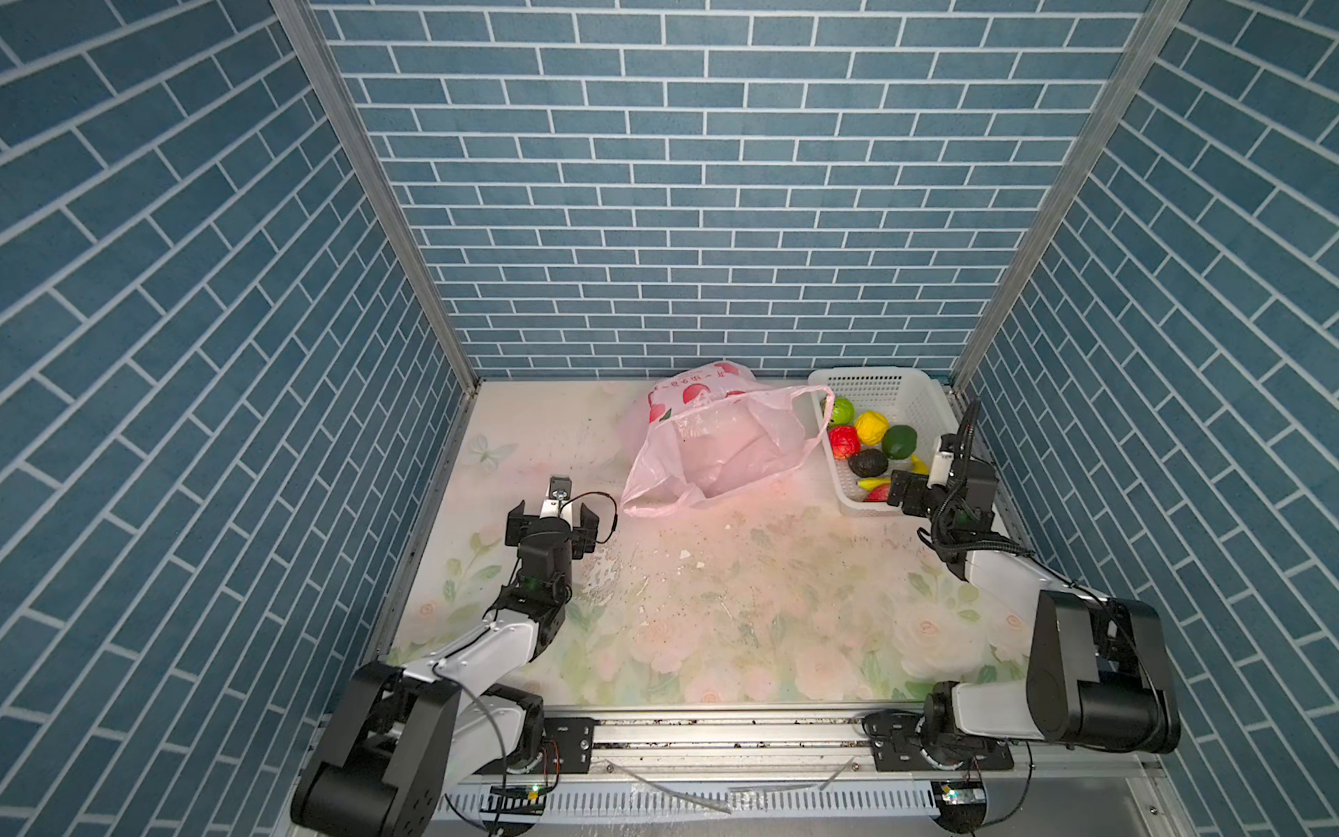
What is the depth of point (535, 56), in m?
0.769
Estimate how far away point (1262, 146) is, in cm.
60.5
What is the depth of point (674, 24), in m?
0.732
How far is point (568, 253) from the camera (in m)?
1.017
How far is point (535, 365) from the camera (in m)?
1.252
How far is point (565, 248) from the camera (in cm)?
100.7
